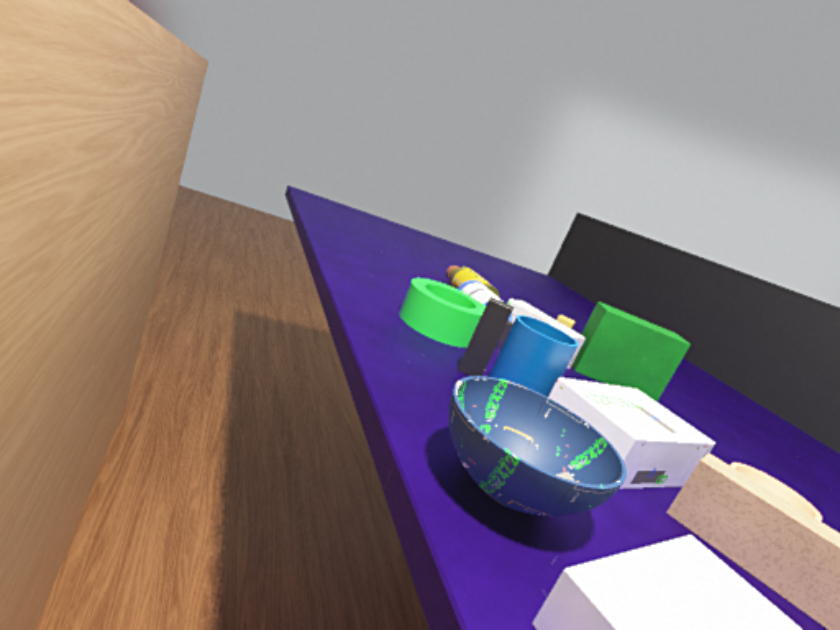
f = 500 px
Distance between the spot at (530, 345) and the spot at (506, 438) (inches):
5 inches
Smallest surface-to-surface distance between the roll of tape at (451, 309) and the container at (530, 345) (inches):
3 inches
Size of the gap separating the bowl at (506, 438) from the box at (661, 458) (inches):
2 inches
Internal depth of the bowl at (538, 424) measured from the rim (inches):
2 inches
